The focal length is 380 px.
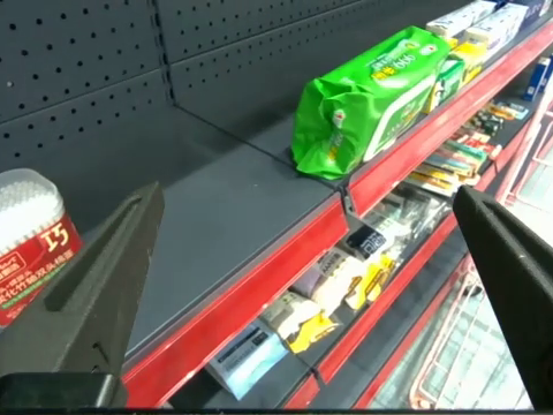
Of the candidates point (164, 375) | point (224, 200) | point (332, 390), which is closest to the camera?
point (164, 375)

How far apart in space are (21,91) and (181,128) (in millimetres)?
174

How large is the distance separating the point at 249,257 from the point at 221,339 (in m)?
0.070

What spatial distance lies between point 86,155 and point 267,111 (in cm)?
23.3

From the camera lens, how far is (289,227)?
34.5cm

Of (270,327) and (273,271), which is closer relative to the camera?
(273,271)

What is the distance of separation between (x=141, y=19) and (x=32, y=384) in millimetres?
500

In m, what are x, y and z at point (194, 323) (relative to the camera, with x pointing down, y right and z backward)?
(0.088, -0.062, -0.285)

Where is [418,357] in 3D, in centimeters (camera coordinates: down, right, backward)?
(46.0, 43.3, -113.8)

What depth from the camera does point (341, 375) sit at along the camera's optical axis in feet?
3.327

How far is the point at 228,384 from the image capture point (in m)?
0.602

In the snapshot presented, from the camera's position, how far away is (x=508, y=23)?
64.6 cm

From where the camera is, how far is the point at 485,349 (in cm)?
116.5

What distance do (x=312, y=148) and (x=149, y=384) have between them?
0.252 metres

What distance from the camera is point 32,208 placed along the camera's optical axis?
0.874ft

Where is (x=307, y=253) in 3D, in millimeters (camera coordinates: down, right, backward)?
(44, 29, -362)

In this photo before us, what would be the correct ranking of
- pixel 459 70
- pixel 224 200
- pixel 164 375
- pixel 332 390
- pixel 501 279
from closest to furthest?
pixel 501 279 → pixel 164 375 → pixel 224 200 → pixel 459 70 → pixel 332 390

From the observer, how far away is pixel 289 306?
703mm

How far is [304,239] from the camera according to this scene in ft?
1.171

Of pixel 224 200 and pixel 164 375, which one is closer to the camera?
pixel 164 375

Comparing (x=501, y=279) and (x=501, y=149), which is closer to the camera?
(x=501, y=279)

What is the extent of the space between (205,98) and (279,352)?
439 mm

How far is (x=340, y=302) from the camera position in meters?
0.749
